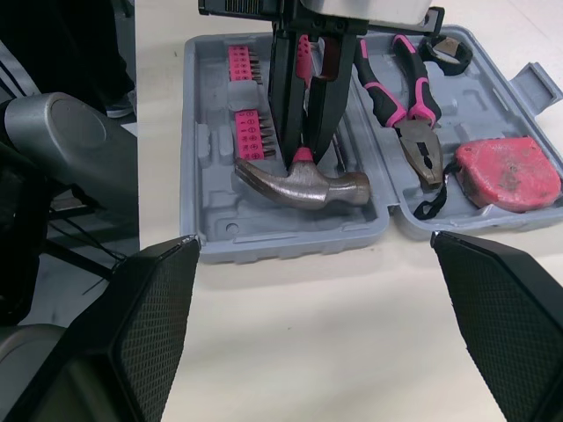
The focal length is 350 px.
- the point at (480,306) distance from lens: 7.7 cm.
- farther target (the point at (454,26), the point at (393,323)): The point at (454,26).
- estimated 3D distance, the point at (480,306) to the point at (391,315): 11.6 cm.
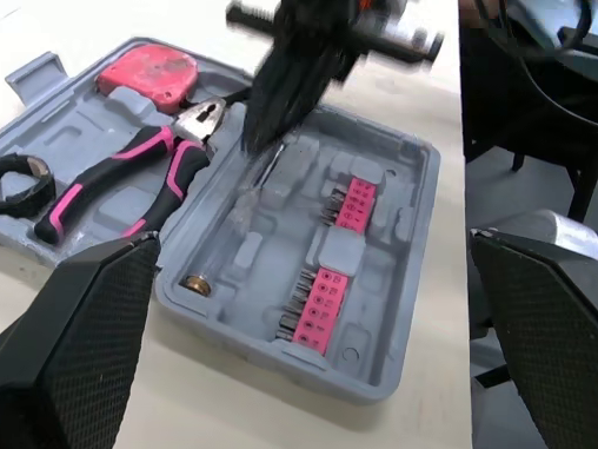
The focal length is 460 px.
- the point at (359,149) distance from lens: 32.6 cm.
- farther target (the point at (591,170), the point at (359,273)): The point at (591,170).
- estimated 3D distance, the point at (51,121) to the point at (359,149): 20.0 cm.
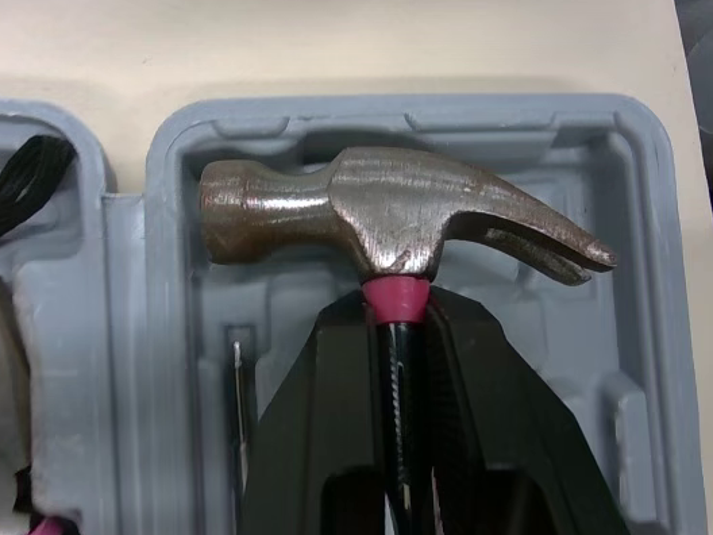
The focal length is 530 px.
- the point at (239,276) distance from lens: 12.4 cm.
- farther target (the point at (476,15), the point at (353,365)): The point at (476,15).
- estimated 3D distance, the point at (353,365) to the point at (476,15): 11.3 cm.
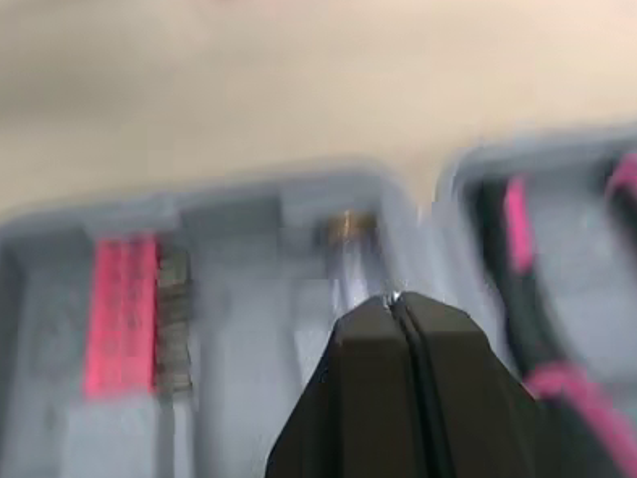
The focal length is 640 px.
- the point at (600,396) distance from lens: 14.3 cm.
- farther target (the point at (113,417), the point at (401,315)): The point at (113,417).
- estimated 3D distance, the point at (113,417) to the point at (401,315): 8.8 cm.
